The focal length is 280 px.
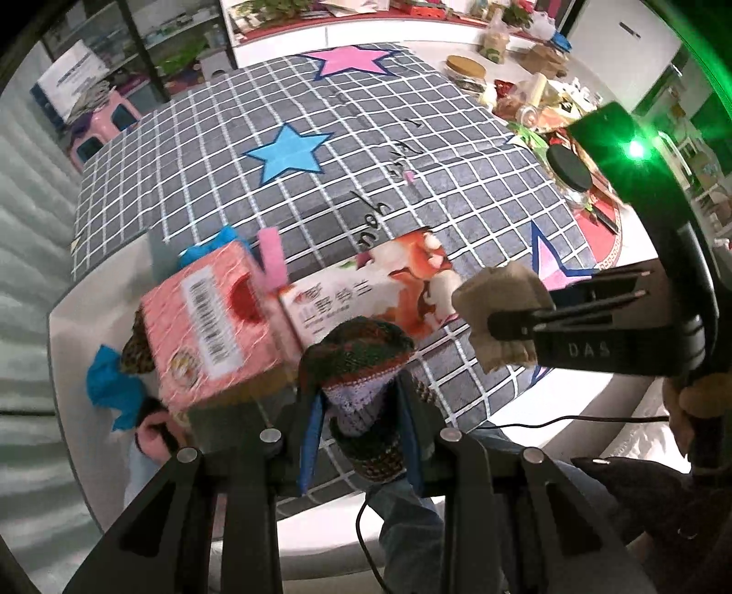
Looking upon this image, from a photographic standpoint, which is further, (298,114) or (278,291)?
(298,114)

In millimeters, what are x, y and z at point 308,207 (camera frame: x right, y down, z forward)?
(-61, -126, 321)

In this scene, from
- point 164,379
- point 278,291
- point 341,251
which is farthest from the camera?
point 341,251

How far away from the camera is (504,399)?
26.9cm

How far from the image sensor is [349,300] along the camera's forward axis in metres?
0.227

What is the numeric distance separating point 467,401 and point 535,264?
203mm

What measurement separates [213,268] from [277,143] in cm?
30.4

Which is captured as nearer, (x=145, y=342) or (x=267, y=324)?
(x=267, y=324)

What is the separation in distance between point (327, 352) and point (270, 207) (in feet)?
0.914

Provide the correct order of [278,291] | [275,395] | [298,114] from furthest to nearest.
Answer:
[298,114] > [275,395] > [278,291]

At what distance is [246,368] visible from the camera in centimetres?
13.0

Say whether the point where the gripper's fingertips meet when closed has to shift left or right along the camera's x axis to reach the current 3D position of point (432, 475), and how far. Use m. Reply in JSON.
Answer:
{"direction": "right", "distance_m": 0.021}

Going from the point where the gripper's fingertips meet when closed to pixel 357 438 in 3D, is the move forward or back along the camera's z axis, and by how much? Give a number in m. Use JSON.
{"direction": "back", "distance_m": 0.020}

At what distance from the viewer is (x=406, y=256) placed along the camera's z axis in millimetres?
239

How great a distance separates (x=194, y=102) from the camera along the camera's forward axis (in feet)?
1.204

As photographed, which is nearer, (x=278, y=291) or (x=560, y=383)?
(x=278, y=291)

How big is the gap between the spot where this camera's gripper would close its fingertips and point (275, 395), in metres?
0.166

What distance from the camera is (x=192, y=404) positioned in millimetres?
124

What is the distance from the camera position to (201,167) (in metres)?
0.333

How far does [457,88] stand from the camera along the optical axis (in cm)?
39.1

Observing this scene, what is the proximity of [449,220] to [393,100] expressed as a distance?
261mm

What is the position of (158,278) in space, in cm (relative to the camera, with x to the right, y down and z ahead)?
(-17.2, -2.8, 19.5)

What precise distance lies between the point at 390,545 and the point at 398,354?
44.9 cm

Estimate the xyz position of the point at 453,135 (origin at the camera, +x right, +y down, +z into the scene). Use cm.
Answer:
(15.1, -28.1, 36.7)

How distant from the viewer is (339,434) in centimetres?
11.3

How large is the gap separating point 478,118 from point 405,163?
0.209 m

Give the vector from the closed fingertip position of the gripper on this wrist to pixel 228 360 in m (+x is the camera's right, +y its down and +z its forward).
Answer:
(-0.066, -0.010, 0.000)
